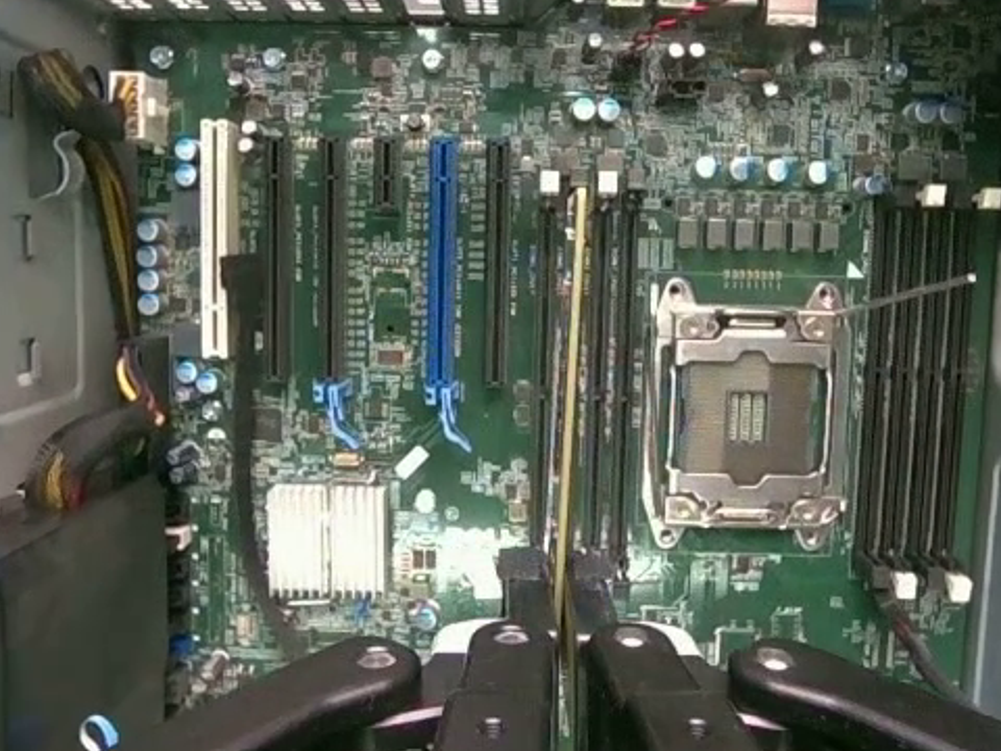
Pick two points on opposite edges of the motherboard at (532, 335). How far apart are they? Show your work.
Real size: about 31.0 cm
Endpoints: (171, 349), (988, 319)
Apparent size = sqrt((988 - 171)^2 + (349 - 319)^2) = 818 px
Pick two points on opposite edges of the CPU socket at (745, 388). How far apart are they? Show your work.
Real size: about 8.3 cm
Endpoints: (742, 526), (748, 307)
Apparent size = sqrt((748 - 742)^2 + (526 - 307)^2) = 219 px
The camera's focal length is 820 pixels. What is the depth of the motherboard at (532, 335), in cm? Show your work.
Depth = focal length * real size / apparent size = 820 * 31.0 / 818 = 31.1 cm
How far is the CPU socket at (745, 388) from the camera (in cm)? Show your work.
Depth = focal length * real size / apparent size = 820 * 8.3 / 219 = 31.1 cm
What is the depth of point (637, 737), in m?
0.086
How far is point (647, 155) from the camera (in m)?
0.305
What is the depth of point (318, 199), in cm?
30.7
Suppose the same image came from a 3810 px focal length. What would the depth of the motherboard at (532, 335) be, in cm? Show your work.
Depth = focal length * real size / apparent size = 3810 * 31.0 / 818 = 144.4 cm
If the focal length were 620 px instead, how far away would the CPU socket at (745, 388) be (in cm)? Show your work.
Depth = focal length * real size / apparent size = 620 * 8.3 / 219 = 23.5 cm
